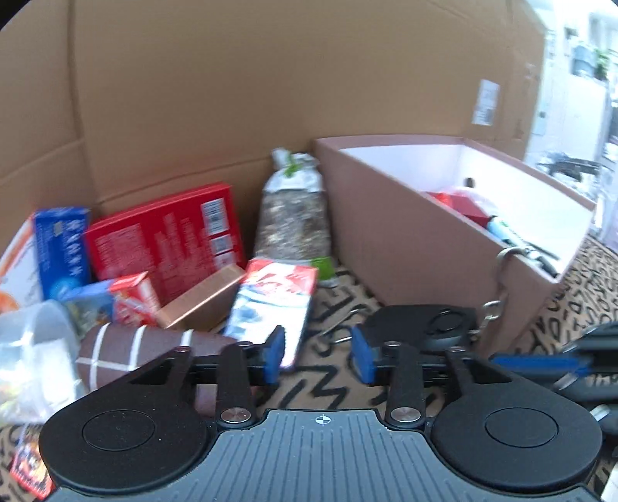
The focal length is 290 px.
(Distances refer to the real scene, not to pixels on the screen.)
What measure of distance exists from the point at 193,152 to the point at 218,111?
44 mm

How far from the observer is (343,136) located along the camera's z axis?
1.021 ft

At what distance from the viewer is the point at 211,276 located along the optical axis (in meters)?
0.243

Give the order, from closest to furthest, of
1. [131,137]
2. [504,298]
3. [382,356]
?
[382,356]
[504,298]
[131,137]

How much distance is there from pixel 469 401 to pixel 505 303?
0.117m

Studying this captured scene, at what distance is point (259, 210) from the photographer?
304 mm

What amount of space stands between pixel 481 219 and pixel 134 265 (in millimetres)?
347

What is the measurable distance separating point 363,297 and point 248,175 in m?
0.169

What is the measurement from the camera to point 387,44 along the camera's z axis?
0.861ft

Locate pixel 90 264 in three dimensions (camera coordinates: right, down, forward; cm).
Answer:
(-20.9, 0.2, 20.0)

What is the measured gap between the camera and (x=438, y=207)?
0.180 m

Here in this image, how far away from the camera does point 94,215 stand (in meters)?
0.207

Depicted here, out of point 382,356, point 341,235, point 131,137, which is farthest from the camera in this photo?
point 341,235

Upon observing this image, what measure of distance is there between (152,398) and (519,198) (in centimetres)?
49.2

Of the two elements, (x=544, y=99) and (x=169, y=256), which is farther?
(x=544, y=99)

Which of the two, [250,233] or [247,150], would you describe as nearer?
[247,150]

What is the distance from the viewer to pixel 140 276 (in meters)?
0.196

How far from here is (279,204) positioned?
26.4cm

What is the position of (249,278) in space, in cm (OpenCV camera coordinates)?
(-6.3, 1.4, 24.6)

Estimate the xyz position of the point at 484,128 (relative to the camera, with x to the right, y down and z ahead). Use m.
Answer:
(0.320, -0.263, 0.456)

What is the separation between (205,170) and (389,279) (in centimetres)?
20.0

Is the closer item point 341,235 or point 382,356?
point 382,356

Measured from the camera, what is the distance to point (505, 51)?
363mm
